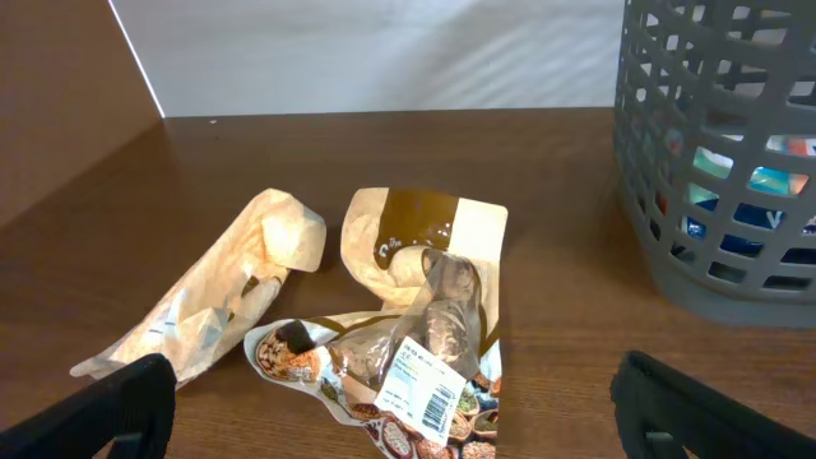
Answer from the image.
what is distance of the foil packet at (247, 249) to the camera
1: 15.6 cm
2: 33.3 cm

2

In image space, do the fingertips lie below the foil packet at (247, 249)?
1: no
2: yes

2

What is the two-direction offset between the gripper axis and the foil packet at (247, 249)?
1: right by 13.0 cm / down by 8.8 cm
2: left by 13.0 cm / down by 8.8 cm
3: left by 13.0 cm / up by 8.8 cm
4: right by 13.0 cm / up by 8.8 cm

2

